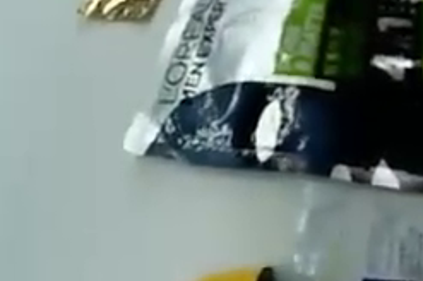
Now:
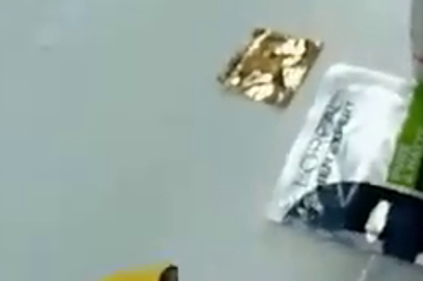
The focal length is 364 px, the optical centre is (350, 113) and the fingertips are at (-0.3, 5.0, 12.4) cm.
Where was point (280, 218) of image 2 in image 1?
[143, 149]
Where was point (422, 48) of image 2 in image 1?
out of view
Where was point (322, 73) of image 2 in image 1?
out of view
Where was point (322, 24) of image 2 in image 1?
out of view
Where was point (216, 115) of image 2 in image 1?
[77, 50]
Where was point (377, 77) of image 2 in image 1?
out of view
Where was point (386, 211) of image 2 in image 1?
[278, 114]
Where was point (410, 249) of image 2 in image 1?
[321, 160]
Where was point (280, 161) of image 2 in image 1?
[142, 81]
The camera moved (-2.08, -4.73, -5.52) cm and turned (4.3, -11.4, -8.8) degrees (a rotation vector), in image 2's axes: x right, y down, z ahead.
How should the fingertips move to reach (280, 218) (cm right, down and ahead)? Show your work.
Match in image 1: (143, 149)
Lens distortion: significant, but it mostly cancels in the depth
Without the rotation = (143, 149) rotated by (-4.3, 11.4, 8.8) degrees = (224, 148)
Parallax in y = 148 - 218 = -70 px
Pixels from centre = 148 - 113 = 35 px
Depth = (focal length * move down - pixels from centre * move ahead) / parallax = (364 * (-4.73) - 35 * (-5.52)) / (-70) = (-1721.72 - (-193.2)) / (-70) = -1528.52 / (-70) = 21.8 cm
Right of the camera ≈ -4.4 cm
Down from the camera ≈ 6.6 cm
From the fingertips = (right, down, depth) - fingertips = (-4.4, 6.6, 21.8) - (-0.3, 5.0, 12.4) = (-4.1, 1.6, 9.4) cm
Between the fingers? no
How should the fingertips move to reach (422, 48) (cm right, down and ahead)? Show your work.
Match in image 1: out of view, so can't triangulate
Estimated depth ≈ 21.0 cm
Right of the camera = (x - centre x) * depth / focal length = (422 - 350) * 21.0 / 364 = 4.2 cm
Down from the camera = (y - centre y) * depth / focal length = (48 - 113) * 21.0 / 364 = -3.8 cm
From the fingertips = (right, down, depth) - fingertips = (4.2, -3.8, 21.0) - (-0.3, 5.0, 12.4) = (4.5, -8.8, 8.6) cm
Between the fingers? no
